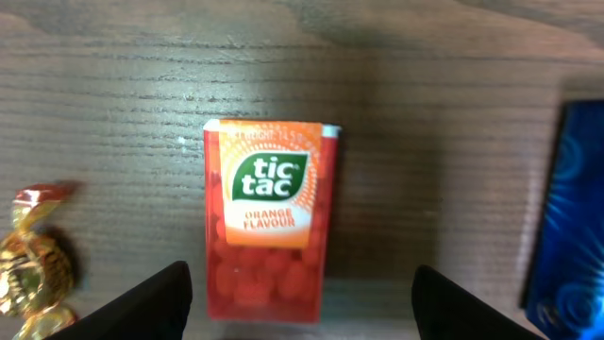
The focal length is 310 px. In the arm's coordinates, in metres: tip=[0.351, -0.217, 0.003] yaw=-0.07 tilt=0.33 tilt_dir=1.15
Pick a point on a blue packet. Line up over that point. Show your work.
Blue packet: at (564, 300)
Spot straight below the gripper: (296, 284)
Error right in the image ~ 0.081 m
Error up in the image ~ -0.003 m
Image right, in the arm's axes = (cos(yaw), sin(yaw)) = (cos(-0.07), sin(-0.07)) = (0.998, -0.070)
Image up, in the arm's axes = (-sin(yaw), cos(yaw)) = (0.070, 0.998)
Move = error right * image right + error up * image up = 0.081 * (0.998, -0.070) + (-0.003) * (0.070, 0.998) = (0.081, -0.009) m
New position = tip + move = (0.351, -0.217) + (0.081, -0.009) = (0.432, -0.226) m
Length of the move = sqrt(0.081**2 + (-0.009)**2) = 0.081 m
Lined up before moving (within 0.02 m)? 0.081 >= 0.02, so no
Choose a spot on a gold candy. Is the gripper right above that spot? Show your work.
Gold candy: at (36, 273)
Spot straight below the gripper: (296, 284)
Error right in the image ~ -0.081 m
Error up in the image ~ 0.004 m
Image right, in the arm's axes = (cos(yaw), sin(yaw)) = (cos(-0.07), sin(-0.07)) = (0.998, -0.070)
Image up, in the arm's axes = (-sin(yaw), cos(yaw)) = (0.070, 0.998)
Move = error right * image right + error up * image up = -0.081 * (0.998, -0.070) + 0.004 * (0.070, 0.998) = (-0.081, 0.010) m
New position = tip + move = (0.351, -0.217) + (-0.081, 0.010) = (0.270, -0.207) m
Length of the move = sqrt((-0.081)**2 + 0.010**2) = 0.082 m
Lined up (within 0.02 m)? 0.082 >= 0.02, so no
